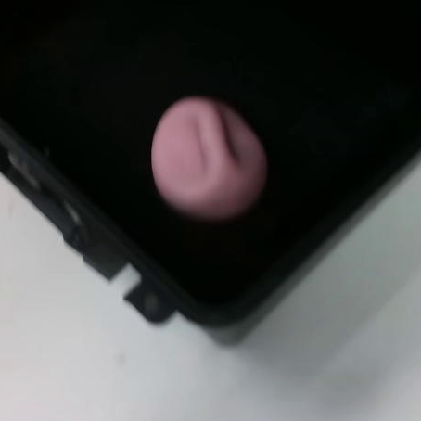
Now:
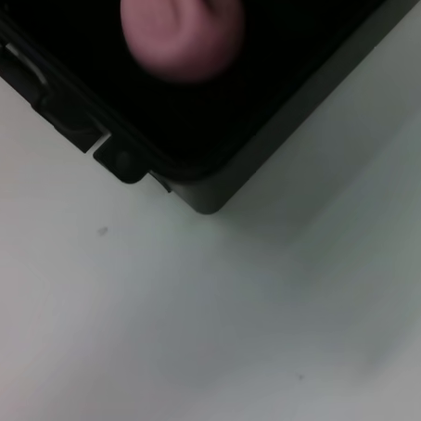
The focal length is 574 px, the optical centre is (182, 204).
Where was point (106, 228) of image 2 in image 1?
[127, 357]
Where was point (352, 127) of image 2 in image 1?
[369, 265]
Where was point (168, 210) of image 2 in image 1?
[189, 340]
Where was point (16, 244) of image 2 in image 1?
[38, 371]
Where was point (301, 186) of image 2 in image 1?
[320, 322]
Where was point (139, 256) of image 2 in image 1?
[159, 388]
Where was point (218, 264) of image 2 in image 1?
[237, 399]
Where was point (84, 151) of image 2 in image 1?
[109, 281]
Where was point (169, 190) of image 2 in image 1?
[190, 321]
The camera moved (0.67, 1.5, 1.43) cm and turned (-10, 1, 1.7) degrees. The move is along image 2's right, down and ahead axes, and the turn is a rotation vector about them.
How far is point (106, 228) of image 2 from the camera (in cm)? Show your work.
Match in image 1: (127, 357)
Lens distortion: small
With the camera's turn undone = (127, 357) rotated by (10, -1, -1.7) degrees = (122, 255)
Parallax in y = 255 - 228 = 27 px
Pixels from centre = 255 - 204 = 51 px
Depth = (focal length × move down - pixels from centre × move ahead) / parallax = (574 × 1.5 - 51 × 1.43) / 27 = (861 - 72.93) / 27 = 788.07 / 27 = 29.2 cm
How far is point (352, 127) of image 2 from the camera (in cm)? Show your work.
Match in image 1: (369, 265)
Lens distortion: small
With the camera's turn undone = (369, 265) rotated by (10, -1, -1.7) degrees = (358, 159)
Parallax in y = 159 - 127 = 32 px
Pixels from centre = 159 - 204 = -45 px
Depth = (focal length × move down - pixels from centre × move ahead) / parallax = (574 × 1.5 - (-45) × 1.43) / 32 = (861 - (-64.35)) / 32 = 925.35 / 32 = 28.9 cm
